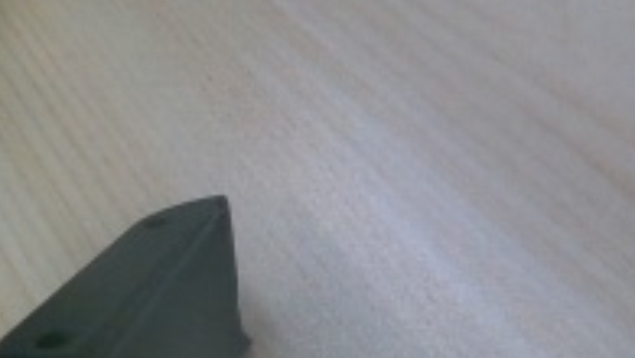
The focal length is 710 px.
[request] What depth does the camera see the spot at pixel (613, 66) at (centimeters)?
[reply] about 11.9 cm
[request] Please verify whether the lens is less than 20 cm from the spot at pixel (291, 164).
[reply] yes
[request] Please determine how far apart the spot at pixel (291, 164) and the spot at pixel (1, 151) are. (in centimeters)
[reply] about 5.0 cm
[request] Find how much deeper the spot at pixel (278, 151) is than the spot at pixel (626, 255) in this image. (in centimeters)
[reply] about 2.1 cm
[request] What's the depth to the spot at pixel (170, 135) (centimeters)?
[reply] about 12.7 cm
